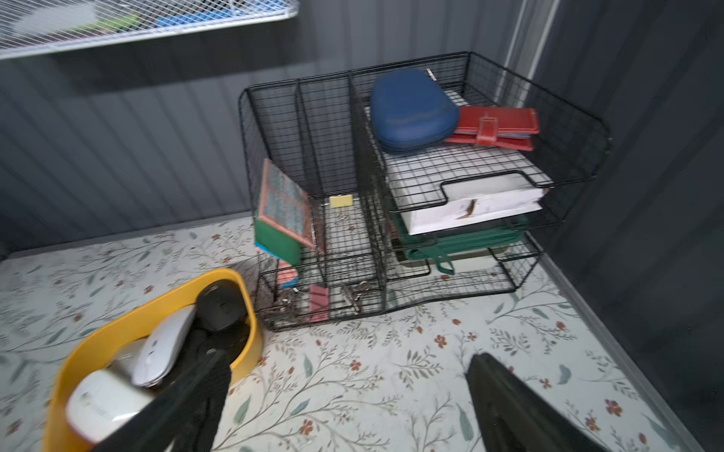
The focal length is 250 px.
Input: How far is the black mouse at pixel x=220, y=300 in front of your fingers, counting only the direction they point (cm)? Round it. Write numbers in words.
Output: twenty-five centimetres
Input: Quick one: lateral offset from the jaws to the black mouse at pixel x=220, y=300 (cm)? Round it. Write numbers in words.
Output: left: twenty-one centimetres
